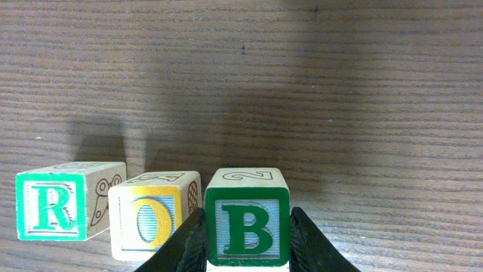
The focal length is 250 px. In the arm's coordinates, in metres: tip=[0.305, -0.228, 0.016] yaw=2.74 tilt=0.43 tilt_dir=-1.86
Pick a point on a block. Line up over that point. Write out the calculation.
Block: at (247, 193)
Where the gripper would land: (241, 223)
Offset right in the image ~ 0.002 m
Offset up in the image ~ 0.015 m
Image right, in the arm's axes = (cos(yaw), sin(yaw)) = (cos(2.74), sin(2.74)) = (-0.920, 0.391)
Image up, in the arm's axes = (-sin(yaw), cos(yaw)) = (-0.391, -0.920)
Move = offset right * image right + offset up * image up = 0.002 * (-0.920, 0.391) + 0.015 * (-0.391, -0.920) = (-0.008, -0.013) m
New position = tip + move = (0.305, -0.228) + (-0.008, -0.013) = (0.297, -0.241) m
Distance to move = sqrt((-0.008)**2 + (-0.013)**2) = 0.015 m
Lined up before moving (within 0.02 m)? 0.015 < 0.02, so yes
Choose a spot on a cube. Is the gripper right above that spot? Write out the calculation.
Cube: at (153, 201)
Where the gripper would land: (241, 223)
Offset right in the image ~ -0.034 m
Offset up in the image ~ 0.008 m
Image right, in the arm's axes = (cos(yaw), sin(yaw)) = (cos(2.74), sin(2.74)) = (-0.920, 0.391)
Image up, in the arm's axes = (-sin(yaw), cos(yaw)) = (-0.391, -0.920)
Move = offset right * image right + offset up * image up = -0.034 * (-0.920, 0.391) + 0.008 * (-0.391, -0.920) = (0.028, -0.021) m
New position = tip + move = (0.305, -0.228) + (0.028, -0.021) = (0.333, -0.249) m
Distance to move = sqrt(0.028**2 + (-0.021)**2) = 0.035 m
Lined up (within 0.02 m)? 0.035 >= 0.02, so no
